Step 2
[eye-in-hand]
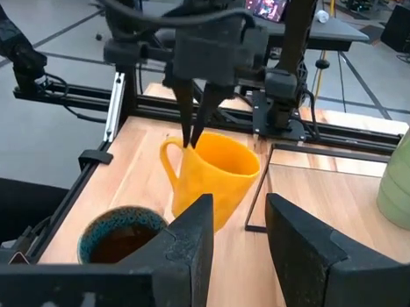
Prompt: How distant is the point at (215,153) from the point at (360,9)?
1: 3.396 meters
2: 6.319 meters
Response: 2

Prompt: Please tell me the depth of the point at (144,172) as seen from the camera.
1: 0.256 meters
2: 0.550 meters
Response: 2

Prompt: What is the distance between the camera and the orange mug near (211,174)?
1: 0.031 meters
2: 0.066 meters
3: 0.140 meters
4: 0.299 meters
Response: 4

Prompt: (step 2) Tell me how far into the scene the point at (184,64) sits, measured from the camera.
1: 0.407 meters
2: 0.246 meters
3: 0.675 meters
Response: 2

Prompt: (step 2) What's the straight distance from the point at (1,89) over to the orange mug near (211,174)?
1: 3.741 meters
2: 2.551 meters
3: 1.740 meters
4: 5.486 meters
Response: 2

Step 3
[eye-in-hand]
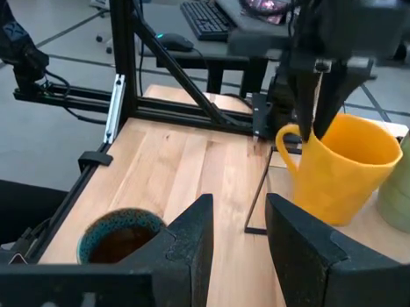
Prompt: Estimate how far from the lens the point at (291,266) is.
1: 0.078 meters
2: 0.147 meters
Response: 1

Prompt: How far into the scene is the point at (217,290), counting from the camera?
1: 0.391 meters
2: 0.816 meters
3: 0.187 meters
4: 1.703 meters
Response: 1

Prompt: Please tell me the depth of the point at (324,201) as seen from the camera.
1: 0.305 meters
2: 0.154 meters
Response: 1

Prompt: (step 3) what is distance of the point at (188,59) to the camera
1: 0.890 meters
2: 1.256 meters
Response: 1

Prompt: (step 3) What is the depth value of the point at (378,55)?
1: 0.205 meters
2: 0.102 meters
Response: 1

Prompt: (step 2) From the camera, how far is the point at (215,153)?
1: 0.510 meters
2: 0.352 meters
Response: 2

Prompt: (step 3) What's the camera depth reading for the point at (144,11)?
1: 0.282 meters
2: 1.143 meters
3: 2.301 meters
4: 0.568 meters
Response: 2

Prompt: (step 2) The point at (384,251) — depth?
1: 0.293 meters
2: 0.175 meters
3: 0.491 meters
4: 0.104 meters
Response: 1

